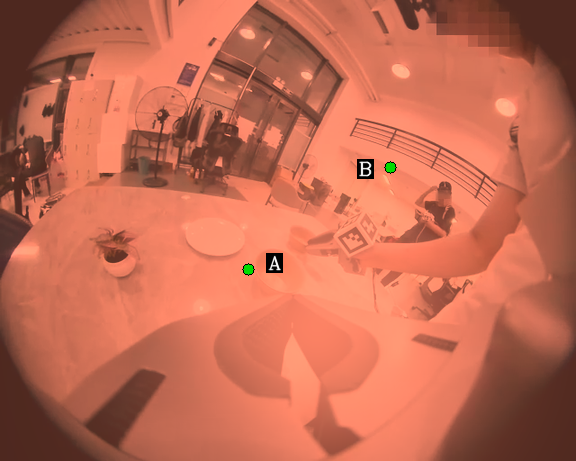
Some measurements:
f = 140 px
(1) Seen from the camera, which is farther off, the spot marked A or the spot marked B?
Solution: spot marked B
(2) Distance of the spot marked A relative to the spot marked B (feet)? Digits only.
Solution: 15.9
